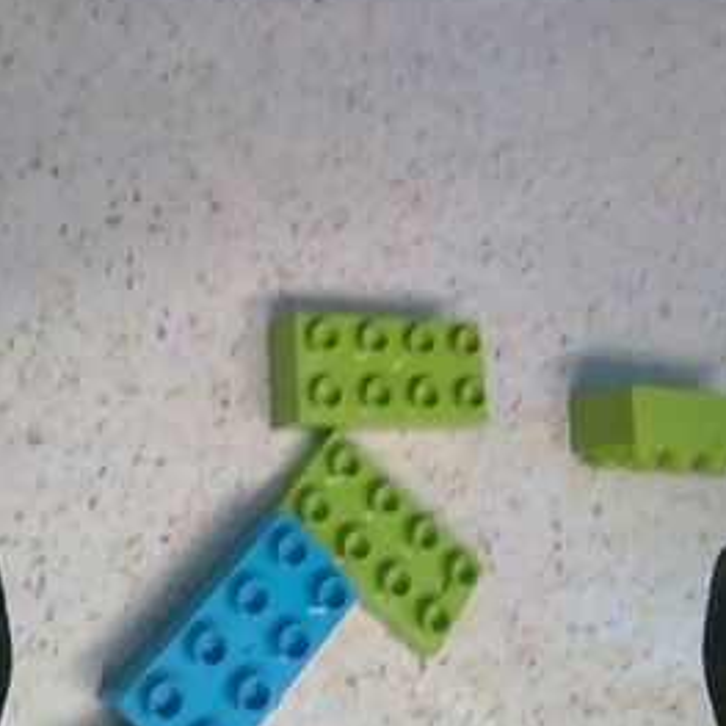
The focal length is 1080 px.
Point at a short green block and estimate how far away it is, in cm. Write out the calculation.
Position in the image: (641, 429)
Edge pixels: (671, 469), (675, 389)
Size in the image = sqrt((675 - 671)**2 + (469 - 389)**2) = 80 px
Actual size ~ 2.6 cm
Depth = focal length * actual size / size in the image = 1080 * 2.6 / 80 = 35.1 cm
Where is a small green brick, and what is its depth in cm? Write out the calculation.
Position in the image: (340, 368)
Edge pixels: (271, 369), (484, 369)
Size in the image = 484 - 271 = 213 px
Actual size ~ 6.6 cm
Depth = focal length * actual size / size in the image = 1080 * 6.6 / 213 = 33.5 cm
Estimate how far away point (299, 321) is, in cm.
30.3
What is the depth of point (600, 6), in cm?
42.9
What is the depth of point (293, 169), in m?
0.340
